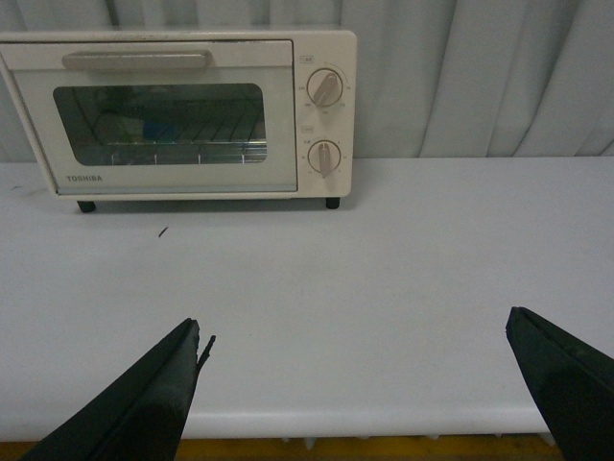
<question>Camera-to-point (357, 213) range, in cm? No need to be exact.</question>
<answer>52</answer>
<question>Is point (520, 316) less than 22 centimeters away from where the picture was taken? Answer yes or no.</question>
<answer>yes</answer>
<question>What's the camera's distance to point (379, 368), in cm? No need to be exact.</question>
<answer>30</answer>
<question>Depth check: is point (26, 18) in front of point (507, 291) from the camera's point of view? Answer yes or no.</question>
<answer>no</answer>
